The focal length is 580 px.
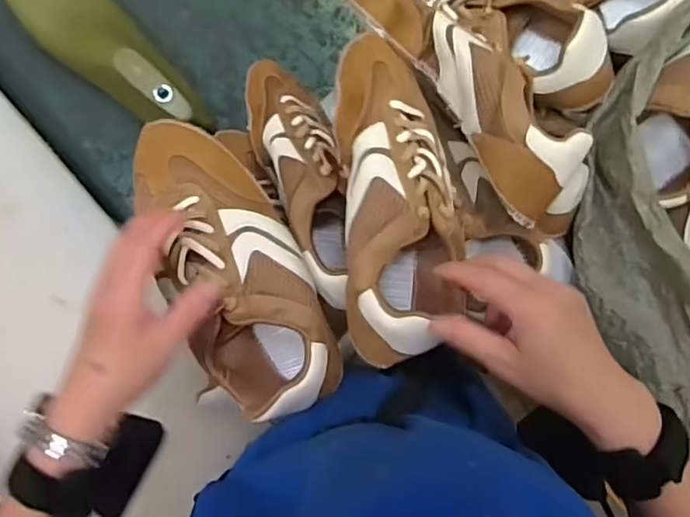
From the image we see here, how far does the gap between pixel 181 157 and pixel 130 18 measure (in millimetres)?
270

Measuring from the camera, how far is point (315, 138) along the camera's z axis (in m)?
0.48

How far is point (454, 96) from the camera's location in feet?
1.46

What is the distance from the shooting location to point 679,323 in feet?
1.69

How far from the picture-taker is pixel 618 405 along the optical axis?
34.9cm

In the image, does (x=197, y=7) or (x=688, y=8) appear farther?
(x=197, y=7)

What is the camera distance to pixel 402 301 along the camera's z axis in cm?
46.3

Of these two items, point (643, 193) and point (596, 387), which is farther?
point (643, 193)

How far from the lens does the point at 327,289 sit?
1.478 ft

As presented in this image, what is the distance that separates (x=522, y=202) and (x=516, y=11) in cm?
19.4

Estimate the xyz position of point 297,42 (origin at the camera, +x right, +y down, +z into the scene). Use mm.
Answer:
(-51, -236, 636)

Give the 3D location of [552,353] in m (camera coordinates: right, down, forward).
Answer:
(0.123, 0.057, 0.348)

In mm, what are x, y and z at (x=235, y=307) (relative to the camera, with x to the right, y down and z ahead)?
(-79, 35, 418)

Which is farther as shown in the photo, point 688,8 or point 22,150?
point 22,150

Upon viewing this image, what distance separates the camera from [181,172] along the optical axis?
444mm

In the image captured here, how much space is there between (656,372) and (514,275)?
0.24 m

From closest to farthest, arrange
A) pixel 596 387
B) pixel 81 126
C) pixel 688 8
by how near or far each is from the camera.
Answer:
pixel 596 387 < pixel 688 8 < pixel 81 126

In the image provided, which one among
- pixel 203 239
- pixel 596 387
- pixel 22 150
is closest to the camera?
pixel 596 387

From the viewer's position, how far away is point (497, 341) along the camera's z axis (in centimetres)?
36.3

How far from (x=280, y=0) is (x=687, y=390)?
21.96 inches

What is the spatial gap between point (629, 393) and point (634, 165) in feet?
0.66

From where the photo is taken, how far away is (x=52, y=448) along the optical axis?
34.6cm

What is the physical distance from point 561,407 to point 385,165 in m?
0.19
